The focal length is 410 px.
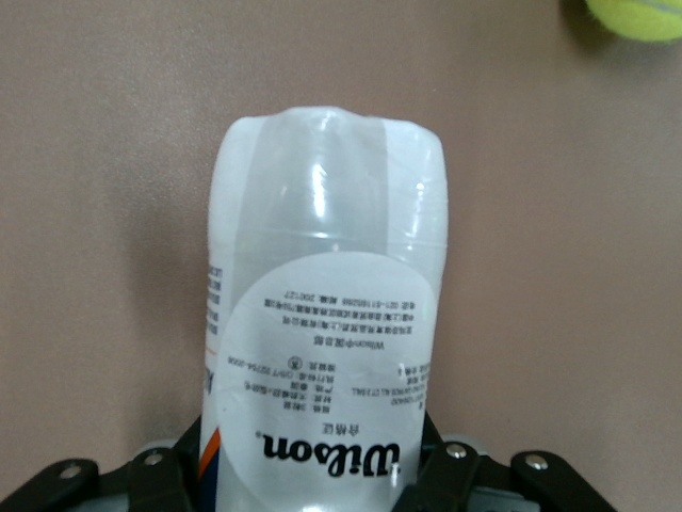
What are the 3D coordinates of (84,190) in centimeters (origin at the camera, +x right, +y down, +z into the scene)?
(-9.2, -2.4, 14.6)

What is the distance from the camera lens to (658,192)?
19.7 cm

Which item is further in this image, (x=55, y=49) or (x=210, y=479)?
(x=55, y=49)

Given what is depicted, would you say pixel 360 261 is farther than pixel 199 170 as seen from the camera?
No

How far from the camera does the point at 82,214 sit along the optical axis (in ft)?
0.481

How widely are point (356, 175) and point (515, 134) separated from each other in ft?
0.368

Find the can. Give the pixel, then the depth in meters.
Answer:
(324, 320), 0.098 meters

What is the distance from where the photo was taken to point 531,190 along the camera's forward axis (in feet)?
0.600

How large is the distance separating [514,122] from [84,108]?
0.169 m

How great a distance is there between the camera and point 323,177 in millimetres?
99

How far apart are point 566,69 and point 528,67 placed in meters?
0.019

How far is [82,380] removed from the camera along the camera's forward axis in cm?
15.2

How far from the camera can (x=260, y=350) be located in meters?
0.100

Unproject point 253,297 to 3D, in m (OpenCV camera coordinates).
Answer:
(-0.022, 0.010, 0.101)

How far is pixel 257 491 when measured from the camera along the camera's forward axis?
10.1cm

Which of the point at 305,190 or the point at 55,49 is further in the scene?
the point at 55,49

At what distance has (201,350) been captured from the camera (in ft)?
0.524

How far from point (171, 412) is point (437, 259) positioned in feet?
0.396
